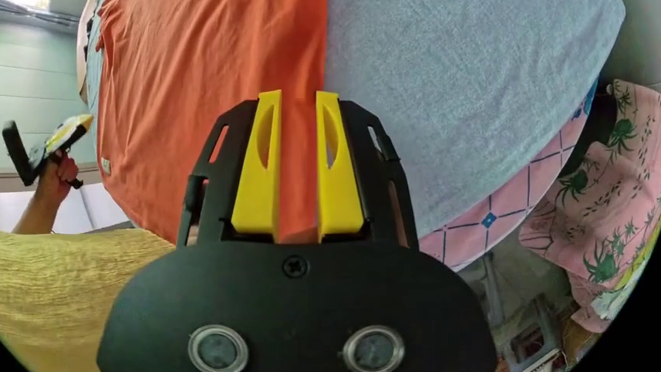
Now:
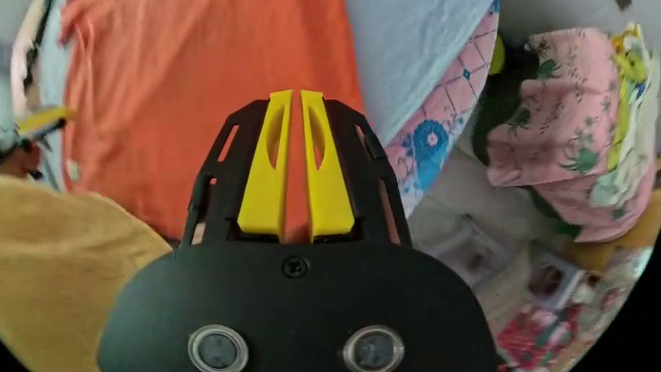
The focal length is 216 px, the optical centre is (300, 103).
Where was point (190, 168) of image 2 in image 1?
[177, 200]
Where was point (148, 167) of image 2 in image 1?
[151, 183]
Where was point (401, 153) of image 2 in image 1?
hidden
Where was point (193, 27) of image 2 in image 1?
[179, 68]
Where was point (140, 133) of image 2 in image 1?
[146, 154]
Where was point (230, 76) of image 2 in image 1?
[203, 135]
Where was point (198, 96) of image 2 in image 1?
[181, 143]
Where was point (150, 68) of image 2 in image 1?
[151, 99]
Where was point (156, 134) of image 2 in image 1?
[156, 161]
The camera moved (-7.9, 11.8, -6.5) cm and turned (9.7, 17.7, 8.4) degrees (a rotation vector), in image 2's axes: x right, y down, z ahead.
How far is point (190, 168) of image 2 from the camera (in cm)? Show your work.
Match in image 1: (177, 200)
Lens distortion: too large to triangulate
Depth by eye ~ 22.4 cm
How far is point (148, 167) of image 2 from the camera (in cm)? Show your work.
Match in image 1: (151, 183)
Lens distortion: too large to triangulate
Depth by eye ~ 23.2 cm
